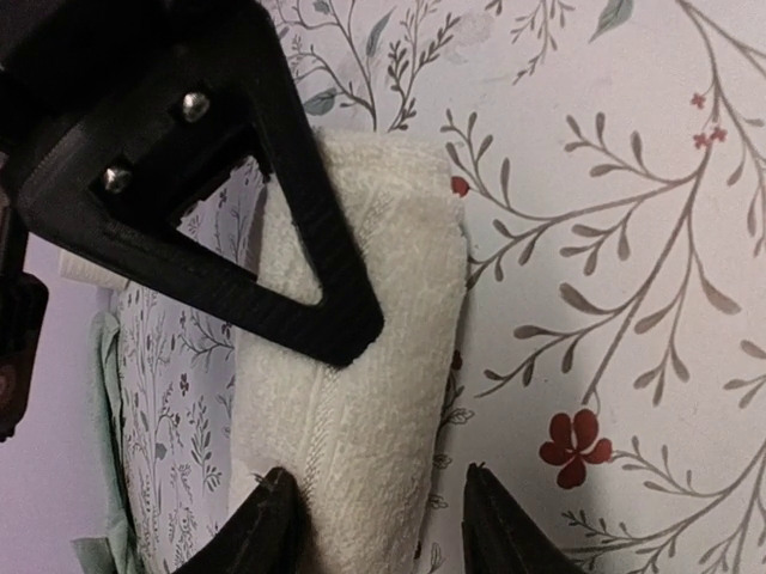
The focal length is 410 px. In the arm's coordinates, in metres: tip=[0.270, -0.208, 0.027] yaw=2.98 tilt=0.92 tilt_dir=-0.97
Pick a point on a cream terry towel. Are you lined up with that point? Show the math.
Cream terry towel: pixel (352, 429)
Going straight down, the gripper lands at: (380, 487)
Error right in the picture ≈ 0.002 m
Error up in the picture ≈ 0.018 m
Picture right, in the arm's axes = (cos(yaw), sin(yaw)) = (cos(2.98), sin(2.98)) = (-0.987, 0.161)
Picture up, in the arm's axes = (-sin(yaw), cos(yaw)) = (-0.161, -0.987)
Move = error right × picture right + error up × picture up = 0.002 × (-0.987, 0.161) + 0.018 × (-0.161, -0.987) = (-0.005, -0.017) m
Target = tip + move = (0.270, -0.208) + (-0.005, -0.017) = (0.265, -0.225) m
Length of the move = √((-0.005)² + (-0.017)²) = 0.018 m
Lined up (within 0.02 m)? 0.018 < 0.02, so yes
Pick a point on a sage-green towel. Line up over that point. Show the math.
Sage-green towel: pixel (110, 555)
Going straight down, the gripper lands at: (380, 487)
Error right in the picture ≈ -0.390 m
Error up in the picture ≈ -0.207 m
Picture right, in the arm's axes = (cos(yaw), sin(yaw)) = (cos(2.98), sin(2.98)) = (-0.987, 0.161)
Picture up, in the arm's axes = (-sin(yaw), cos(yaw)) = (-0.161, -0.987)
Move = error right × picture right + error up × picture up = -0.390 × (-0.987, 0.161) + (-0.207) × (-0.161, -0.987) = (0.418, 0.142) m
Target = tip + move = (0.270, -0.208) + (0.418, 0.142) = (0.688, -0.066) m
Length of the move = √(0.418² + 0.142²) = 0.441 m
Lined up before the move (within 0.02 m)? 0.441 ≥ 0.02, so no
